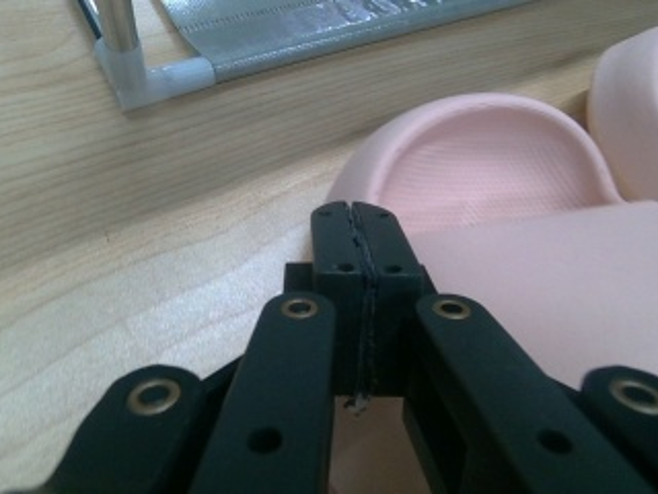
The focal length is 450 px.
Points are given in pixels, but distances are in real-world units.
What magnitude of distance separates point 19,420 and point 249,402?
0.094 meters

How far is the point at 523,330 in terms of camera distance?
0.096 m

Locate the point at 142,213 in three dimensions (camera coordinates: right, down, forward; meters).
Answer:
(-0.061, -0.011, 0.144)

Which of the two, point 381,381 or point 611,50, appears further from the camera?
point 611,50

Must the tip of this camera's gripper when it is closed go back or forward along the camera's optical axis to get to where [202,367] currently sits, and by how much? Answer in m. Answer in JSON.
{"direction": "forward", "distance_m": 0.018}

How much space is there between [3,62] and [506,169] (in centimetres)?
18.1

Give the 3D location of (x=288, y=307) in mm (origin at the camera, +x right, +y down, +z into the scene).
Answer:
(-7, 11, 78)

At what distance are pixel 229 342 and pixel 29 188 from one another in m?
0.080

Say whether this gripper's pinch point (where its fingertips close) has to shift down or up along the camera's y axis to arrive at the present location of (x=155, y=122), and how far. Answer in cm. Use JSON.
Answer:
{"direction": "up", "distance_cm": 4.7}

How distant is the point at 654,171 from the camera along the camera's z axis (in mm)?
173

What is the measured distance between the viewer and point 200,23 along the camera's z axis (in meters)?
0.181

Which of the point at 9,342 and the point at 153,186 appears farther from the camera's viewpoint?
the point at 153,186

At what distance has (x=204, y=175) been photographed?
0.155 meters

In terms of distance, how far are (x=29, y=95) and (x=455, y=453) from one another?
0.170m

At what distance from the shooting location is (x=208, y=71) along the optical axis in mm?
166

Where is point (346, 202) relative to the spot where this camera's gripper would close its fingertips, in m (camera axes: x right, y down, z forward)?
(-0.003, -0.014, 0.013)

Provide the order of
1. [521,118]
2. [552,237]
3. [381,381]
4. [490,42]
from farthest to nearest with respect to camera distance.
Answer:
1. [490,42]
2. [521,118]
3. [552,237]
4. [381,381]

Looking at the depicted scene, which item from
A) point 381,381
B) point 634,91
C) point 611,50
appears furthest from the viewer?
point 611,50

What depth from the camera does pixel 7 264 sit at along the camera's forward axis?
12.8cm

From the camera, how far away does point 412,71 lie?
201mm

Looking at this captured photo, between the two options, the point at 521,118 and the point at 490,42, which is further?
the point at 490,42

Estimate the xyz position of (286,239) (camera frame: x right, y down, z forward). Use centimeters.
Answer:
(-1.4, -0.2, 15.3)

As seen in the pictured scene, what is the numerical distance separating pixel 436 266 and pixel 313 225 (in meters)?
0.029

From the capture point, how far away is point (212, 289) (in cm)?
14.0

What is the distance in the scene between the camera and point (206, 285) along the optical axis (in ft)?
0.459

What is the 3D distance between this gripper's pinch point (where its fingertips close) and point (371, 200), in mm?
16

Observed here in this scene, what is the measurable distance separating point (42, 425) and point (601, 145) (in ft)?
0.715
